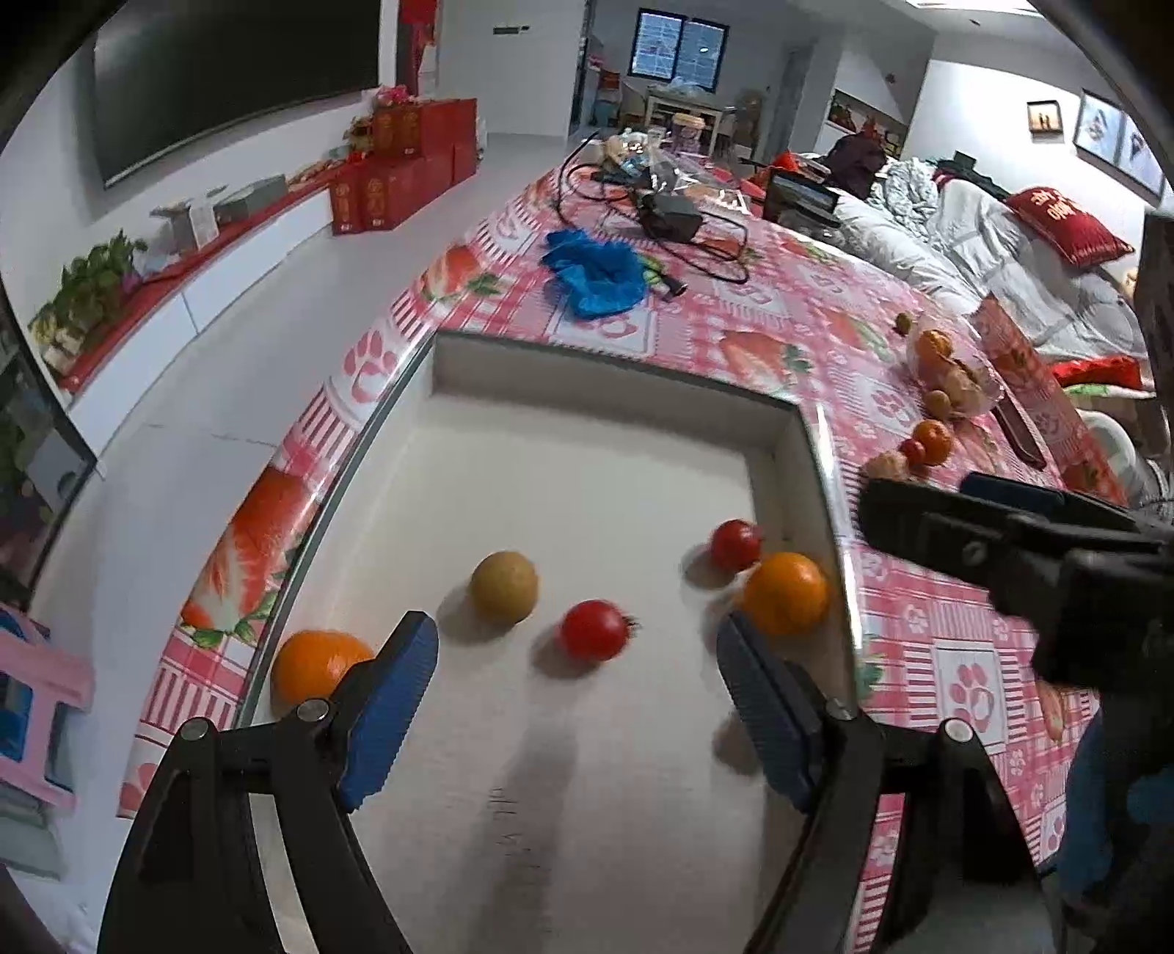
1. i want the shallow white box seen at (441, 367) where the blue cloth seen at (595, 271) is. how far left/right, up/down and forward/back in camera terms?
Right by 3.6in; up by 4.5in; forward by 4.0in.
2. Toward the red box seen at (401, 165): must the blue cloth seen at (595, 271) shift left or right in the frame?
Left.
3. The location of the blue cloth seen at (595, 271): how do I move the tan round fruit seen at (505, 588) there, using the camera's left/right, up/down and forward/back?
Right by 1.6in; up by 8.6in; forward by 7.2in.
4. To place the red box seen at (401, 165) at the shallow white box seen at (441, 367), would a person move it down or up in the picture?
Down.
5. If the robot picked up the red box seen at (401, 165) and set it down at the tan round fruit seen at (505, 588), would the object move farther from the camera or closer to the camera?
Closer.
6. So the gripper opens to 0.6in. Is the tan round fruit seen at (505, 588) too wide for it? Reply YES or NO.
YES.
